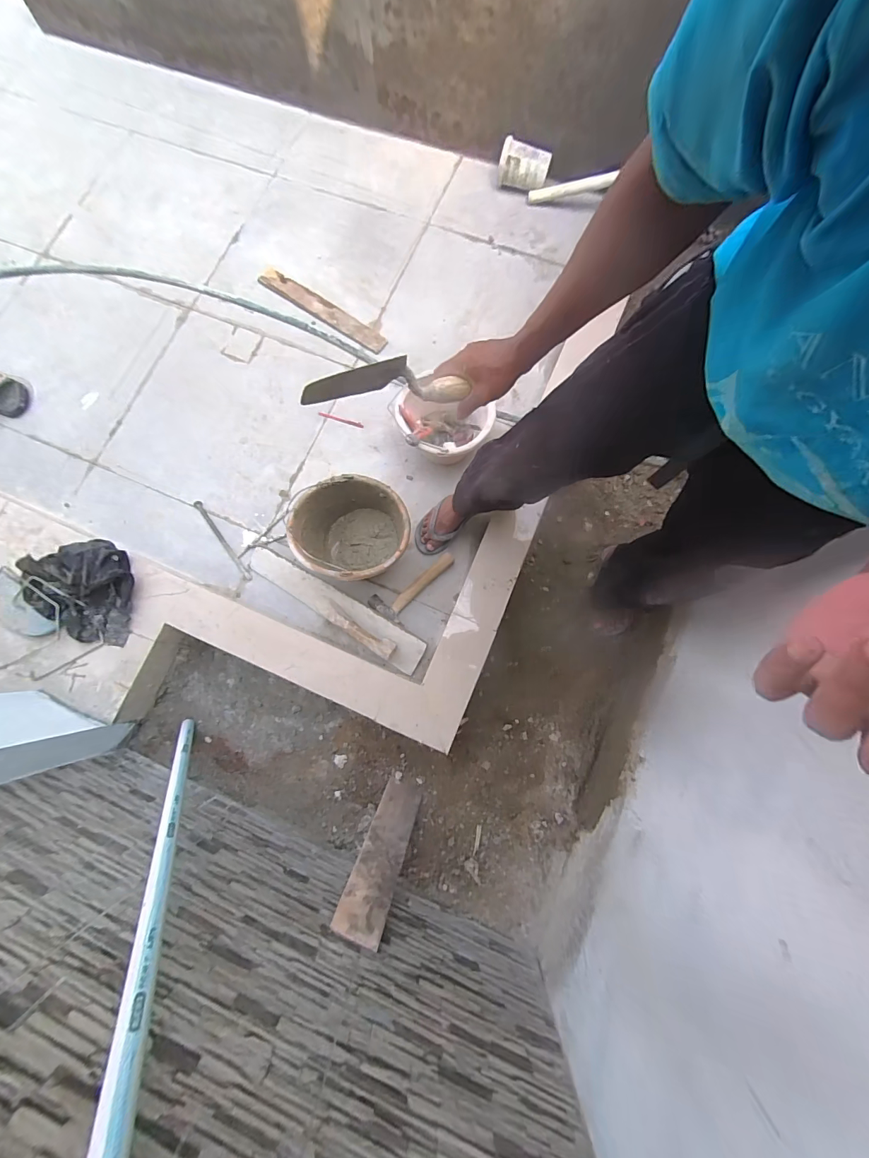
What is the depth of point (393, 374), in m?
0.49
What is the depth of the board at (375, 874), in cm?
93.7
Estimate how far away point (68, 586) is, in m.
1.01
